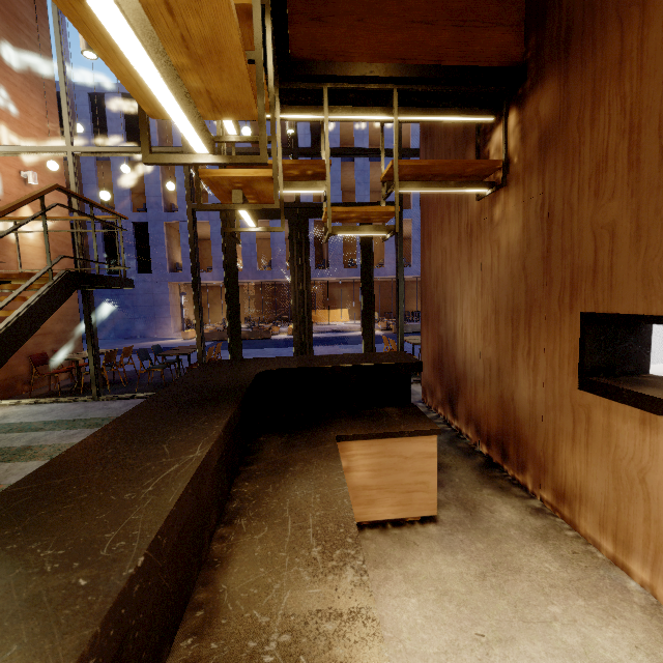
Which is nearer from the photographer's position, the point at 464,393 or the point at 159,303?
the point at 464,393

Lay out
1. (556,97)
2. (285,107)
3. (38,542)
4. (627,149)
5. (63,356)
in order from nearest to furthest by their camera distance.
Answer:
1. (38,542)
2. (627,149)
3. (556,97)
4. (285,107)
5. (63,356)

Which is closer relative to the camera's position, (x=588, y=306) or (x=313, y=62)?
(x=588, y=306)

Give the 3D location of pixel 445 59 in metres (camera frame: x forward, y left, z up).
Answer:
(2.80, -0.97, 2.30)

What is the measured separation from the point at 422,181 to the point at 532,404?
2.27 metres

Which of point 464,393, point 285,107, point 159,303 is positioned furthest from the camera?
point 159,303

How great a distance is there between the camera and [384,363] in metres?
3.04

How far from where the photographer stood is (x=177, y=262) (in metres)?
23.1

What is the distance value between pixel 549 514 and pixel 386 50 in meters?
4.04

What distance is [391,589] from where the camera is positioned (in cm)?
205

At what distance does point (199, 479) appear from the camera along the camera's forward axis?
1214 mm

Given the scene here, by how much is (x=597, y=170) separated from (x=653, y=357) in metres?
5.32

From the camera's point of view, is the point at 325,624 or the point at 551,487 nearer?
the point at 325,624

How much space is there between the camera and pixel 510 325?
10.5 feet

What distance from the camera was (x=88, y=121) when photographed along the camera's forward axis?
21172mm

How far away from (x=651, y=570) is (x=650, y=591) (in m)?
0.13

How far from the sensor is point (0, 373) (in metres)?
6.58

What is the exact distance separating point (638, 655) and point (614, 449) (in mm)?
1033

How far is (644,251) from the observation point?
1915mm

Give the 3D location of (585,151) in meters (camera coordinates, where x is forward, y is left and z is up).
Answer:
(2.28, -1.75, 1.24)

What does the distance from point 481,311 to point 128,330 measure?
79.9ft

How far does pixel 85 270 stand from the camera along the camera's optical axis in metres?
6.13

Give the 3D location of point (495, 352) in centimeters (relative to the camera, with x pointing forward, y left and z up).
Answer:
(345, -171, -22)
